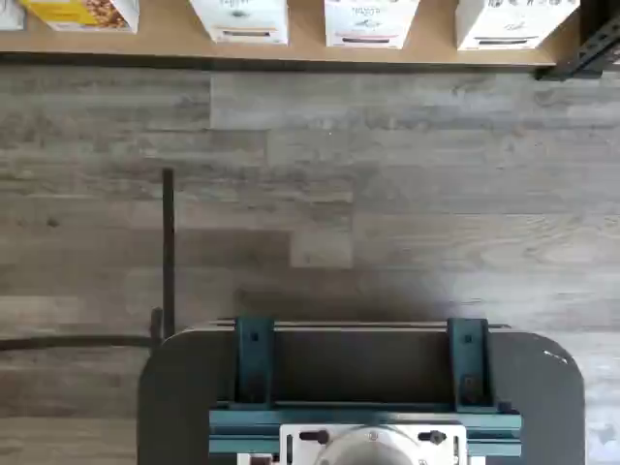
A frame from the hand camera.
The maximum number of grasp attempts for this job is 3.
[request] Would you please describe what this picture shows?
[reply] A downward view shows a grey wood-look floor with a tan shelf holding several boxes along the top, and a dark platform with teal brackets and a silver metal plate at the bottom.
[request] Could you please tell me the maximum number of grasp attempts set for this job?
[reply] 3 attempts
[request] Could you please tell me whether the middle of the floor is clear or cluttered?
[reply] Mostly clear
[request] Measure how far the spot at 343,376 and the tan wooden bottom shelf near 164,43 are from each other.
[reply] Roughly 23.7 in
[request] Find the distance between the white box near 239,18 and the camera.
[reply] Roughly 32.6 in
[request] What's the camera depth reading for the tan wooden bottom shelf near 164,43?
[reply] Roughly 36.5 in
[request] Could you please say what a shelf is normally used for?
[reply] Holding or displaying items
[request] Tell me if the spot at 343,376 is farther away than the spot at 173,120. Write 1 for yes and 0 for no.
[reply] 0
